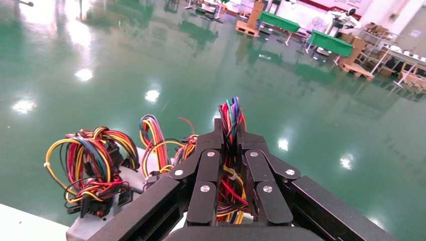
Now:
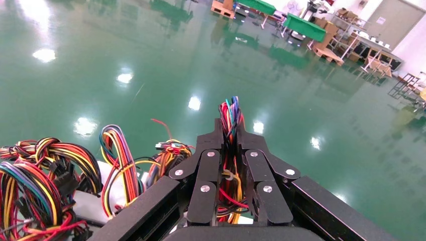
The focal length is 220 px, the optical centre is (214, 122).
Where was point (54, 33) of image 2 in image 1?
[95, 54]
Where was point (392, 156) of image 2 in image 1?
out of view
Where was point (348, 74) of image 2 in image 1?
[380, 89]
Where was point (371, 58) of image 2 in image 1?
[406, 72]
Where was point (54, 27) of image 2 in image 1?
[95, 49]
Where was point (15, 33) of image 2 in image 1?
[64, 55]
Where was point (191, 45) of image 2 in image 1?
[216, 63]
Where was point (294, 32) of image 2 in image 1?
[319, 48]
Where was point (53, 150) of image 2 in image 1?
[105, 135]
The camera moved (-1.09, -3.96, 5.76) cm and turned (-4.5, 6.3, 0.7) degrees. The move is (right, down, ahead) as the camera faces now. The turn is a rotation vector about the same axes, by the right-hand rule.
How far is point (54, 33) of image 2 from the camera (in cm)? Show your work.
In image 1: (95, 54)
Lens distortion: small
Corrected for the turn = (95, 54) rotated by (4.5, -6.3, -0.7) degrees = (56, 31)
Parallax in x = 56 - 54 = 2 px, too small to triangulate
Depth ≈ 217.5 cm
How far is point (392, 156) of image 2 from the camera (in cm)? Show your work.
In image 1: out of view, so can't triangulate
Depth ≈ 276.7 cm
